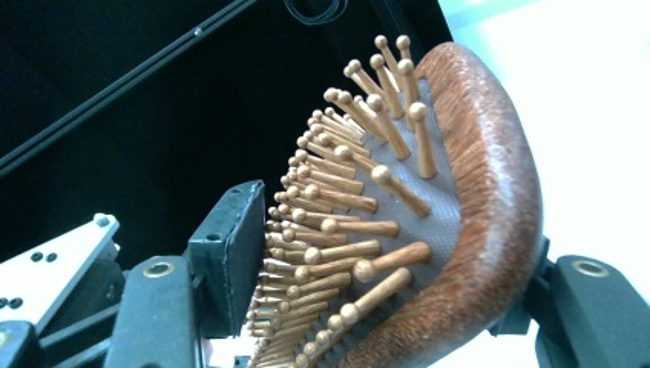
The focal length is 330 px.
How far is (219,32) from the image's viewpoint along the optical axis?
3.922 feet

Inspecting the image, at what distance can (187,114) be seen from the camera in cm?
119.3

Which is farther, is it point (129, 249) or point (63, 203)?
point (129, 249)

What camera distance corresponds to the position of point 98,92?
3.407 feet

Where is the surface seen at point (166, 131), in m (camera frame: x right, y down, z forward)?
(-0.556, -0.185, 1.170)

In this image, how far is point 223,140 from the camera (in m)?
1.277

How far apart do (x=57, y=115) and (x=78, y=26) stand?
283 mm

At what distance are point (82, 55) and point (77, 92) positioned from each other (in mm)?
115

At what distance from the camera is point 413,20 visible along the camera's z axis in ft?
4.475

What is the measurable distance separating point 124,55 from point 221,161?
0.466 meters

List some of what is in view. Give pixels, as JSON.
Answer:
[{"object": "bristle pins", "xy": [338, 223]}, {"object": "cushion", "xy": [445, 200]}]

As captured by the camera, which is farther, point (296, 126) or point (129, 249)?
point (296, 126)

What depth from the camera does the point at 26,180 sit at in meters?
1.046

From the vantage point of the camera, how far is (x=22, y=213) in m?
1.075

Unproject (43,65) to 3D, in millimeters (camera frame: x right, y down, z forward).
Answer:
(-852, -360, 1005)

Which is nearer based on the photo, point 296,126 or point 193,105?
point 193,105

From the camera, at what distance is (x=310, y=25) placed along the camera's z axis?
4.503 ft

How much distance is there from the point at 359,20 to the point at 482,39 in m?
0.517
